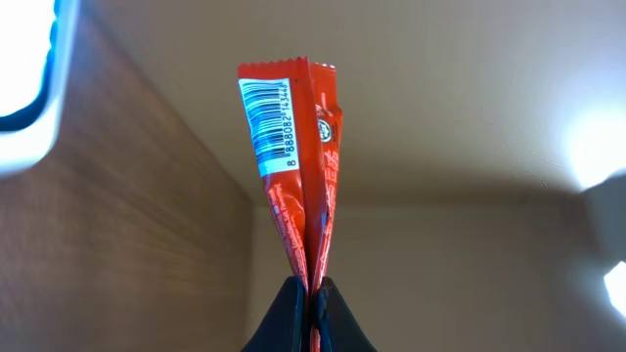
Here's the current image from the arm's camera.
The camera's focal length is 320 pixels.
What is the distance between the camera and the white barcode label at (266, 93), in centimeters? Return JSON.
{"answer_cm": 9.4}
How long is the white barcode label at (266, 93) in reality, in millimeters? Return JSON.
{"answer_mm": 28}
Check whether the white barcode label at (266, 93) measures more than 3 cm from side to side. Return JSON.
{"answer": false}
